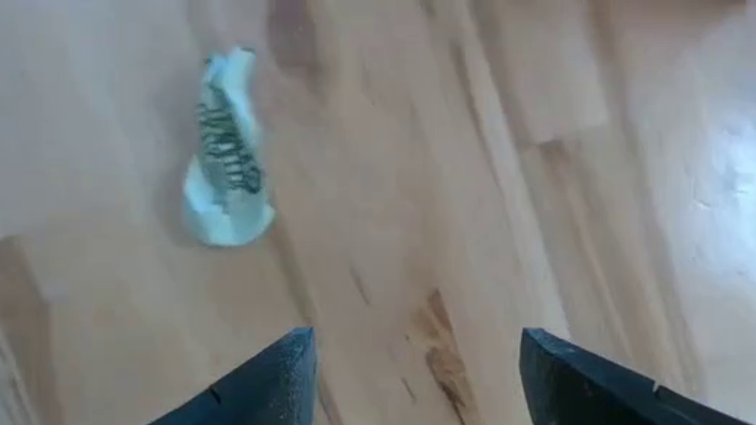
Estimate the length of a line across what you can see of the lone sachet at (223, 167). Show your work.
True size ~ 6.0 cm
Endpoints: (210, 56), (233, 246)
Apparent size = sqrt((233 - 210)**2 + (246 - 56)**2) = 191 px
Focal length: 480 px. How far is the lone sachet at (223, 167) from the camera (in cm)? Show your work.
Depth = focal length * true size / apparent size = 480 * 6.0 / 191 = 15.1 cm
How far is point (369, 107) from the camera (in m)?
0.163
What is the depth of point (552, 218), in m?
0.179
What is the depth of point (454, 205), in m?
0.170
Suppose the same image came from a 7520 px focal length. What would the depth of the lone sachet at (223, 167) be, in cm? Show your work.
Depth = focal length * true size / apparent size = 7520 * 6.0 / 191 = 236.2 cm
